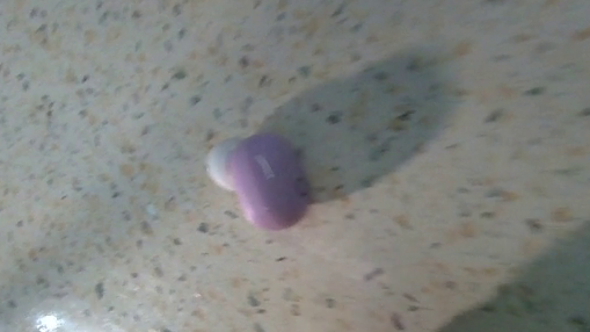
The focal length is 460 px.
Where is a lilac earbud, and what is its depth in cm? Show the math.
Position in the image: (259, 167)
Endpoints: (239, 199), (294, 150)
Span in the image = √((294 − 239)² + (199 − 150)²) = 74 px
True span ≈ 1.6 cm
Distance = focal length × true span / span in the image = 460 × 1.6 / 74 = 9.9 cm
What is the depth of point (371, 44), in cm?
9.4
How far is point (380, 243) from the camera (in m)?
0.10
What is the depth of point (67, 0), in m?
0.13
